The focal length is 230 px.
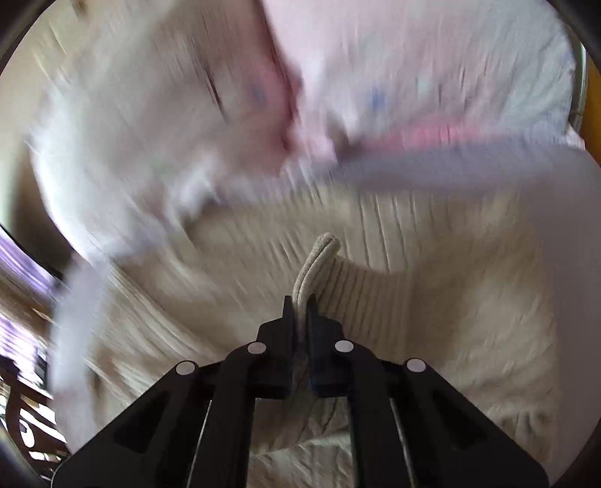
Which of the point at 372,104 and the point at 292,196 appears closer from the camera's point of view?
the point at 372,104

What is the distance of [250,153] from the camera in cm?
24.9

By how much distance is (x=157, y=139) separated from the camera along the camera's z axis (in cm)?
20.0

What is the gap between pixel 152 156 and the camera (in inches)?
8.26

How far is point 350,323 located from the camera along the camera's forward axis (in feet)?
0.444

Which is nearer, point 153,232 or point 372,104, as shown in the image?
point 372,104

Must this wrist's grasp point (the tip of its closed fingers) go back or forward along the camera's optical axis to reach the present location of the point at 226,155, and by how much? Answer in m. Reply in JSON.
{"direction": "forward", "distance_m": 0.103}

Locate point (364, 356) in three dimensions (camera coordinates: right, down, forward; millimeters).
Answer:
(21, 37, 69)

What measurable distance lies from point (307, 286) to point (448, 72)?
25.3 centimetres

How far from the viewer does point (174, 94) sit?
0.581ft

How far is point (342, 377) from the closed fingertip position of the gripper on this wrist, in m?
0.065

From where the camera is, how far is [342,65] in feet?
0.548

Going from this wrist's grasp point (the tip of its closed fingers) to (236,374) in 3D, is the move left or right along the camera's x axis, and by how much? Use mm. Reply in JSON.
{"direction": "left", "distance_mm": 20}

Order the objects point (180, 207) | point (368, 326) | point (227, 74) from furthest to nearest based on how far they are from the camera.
point (180, 207) > point (227, 74) > point (368, 326)

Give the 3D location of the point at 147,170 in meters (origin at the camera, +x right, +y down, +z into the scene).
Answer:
(-0.179, -0.087, 0.218)

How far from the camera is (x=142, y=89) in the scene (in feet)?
0.538

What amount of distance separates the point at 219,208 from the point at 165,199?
2.84 inches

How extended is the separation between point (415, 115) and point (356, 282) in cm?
18.7

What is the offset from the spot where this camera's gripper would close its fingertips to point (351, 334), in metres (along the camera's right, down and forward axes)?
(0.030, 0.018, 0.002)

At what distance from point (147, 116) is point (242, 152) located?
122mm

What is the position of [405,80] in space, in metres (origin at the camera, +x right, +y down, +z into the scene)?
(0.106, -0.167, 0.173)

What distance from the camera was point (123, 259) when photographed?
11.51 inches

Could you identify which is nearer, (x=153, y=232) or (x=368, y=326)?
(x=368, y=326)

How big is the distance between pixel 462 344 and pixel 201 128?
0.299 m

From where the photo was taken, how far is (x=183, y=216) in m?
0.270

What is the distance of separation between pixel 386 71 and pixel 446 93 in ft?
0.230

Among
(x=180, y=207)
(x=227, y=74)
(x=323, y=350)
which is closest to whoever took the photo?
(x=323, y=350)
